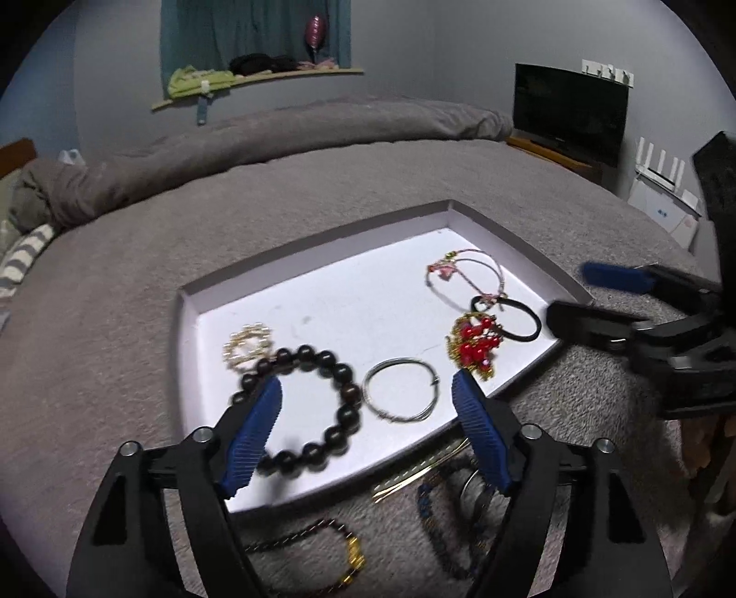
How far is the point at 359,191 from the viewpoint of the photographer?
0.416m

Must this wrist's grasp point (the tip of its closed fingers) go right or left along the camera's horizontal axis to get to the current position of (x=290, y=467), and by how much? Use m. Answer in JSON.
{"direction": "left", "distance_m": 0.039}

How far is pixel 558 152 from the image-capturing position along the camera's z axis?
3.453 ft

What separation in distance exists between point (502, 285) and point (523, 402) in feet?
0.375

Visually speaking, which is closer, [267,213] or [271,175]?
[267,213]

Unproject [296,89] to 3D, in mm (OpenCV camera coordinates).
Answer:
(-518, -1561, 1583)

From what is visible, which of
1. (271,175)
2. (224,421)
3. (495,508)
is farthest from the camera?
(271,175)

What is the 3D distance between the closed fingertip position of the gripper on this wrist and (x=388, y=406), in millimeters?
41

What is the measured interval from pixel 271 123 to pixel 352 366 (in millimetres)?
685

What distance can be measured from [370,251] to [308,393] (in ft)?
0.516

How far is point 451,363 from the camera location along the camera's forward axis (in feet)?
0.592

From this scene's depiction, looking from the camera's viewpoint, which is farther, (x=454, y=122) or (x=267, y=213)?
(x=454, y=122)

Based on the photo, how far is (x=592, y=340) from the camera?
0.087 meters

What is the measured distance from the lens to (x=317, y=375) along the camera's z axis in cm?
17.7

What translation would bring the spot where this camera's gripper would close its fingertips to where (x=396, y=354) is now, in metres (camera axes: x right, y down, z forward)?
(0.020, -0.001, 0.058)

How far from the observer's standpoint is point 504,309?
0.702 feet

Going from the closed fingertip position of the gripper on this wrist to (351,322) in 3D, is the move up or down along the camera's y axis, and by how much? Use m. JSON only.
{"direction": "up", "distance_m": 0.021}

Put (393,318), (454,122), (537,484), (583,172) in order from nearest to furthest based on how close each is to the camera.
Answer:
(537,484) → (393,318) → (454,122) → (583,172)

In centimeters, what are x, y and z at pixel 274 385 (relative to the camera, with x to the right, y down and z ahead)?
(-3.6, 3.2, 10.4)

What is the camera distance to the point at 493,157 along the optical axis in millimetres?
613

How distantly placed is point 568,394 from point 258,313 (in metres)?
0.242

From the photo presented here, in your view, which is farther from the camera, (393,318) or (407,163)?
(407,163)

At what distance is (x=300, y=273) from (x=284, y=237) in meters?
0.088

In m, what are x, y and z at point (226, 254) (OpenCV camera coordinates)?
(-0.163, -0.058, 0.296)

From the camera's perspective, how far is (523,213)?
0.357 metres

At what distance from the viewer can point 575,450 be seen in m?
0.062

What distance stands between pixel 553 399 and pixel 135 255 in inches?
20.26
